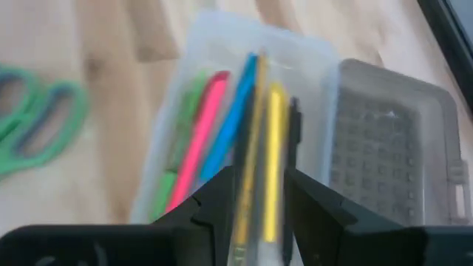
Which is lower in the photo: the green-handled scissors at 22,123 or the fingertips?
In the photo, the fingertips appear lower than the green-handled scissors at 22,123.
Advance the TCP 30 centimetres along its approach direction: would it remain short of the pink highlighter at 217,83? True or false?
false
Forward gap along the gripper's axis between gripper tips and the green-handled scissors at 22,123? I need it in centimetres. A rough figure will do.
About 7 centimetres.
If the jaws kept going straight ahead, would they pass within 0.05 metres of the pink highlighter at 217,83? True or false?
true
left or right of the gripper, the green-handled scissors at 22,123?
The answer is left.
